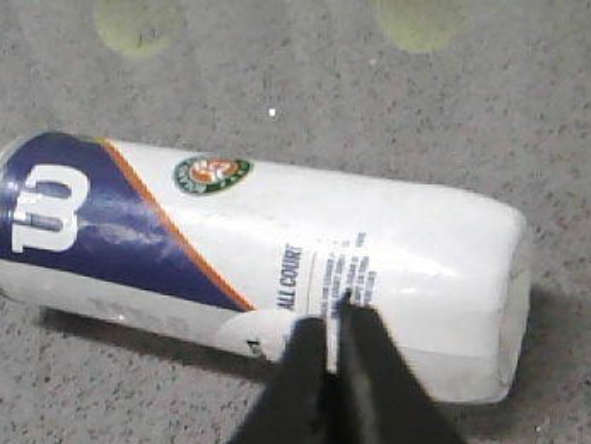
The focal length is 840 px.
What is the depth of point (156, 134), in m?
0.480
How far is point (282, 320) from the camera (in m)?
0.289
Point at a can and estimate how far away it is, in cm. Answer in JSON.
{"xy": [200, 248], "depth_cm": 29.9}
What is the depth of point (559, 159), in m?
0.415
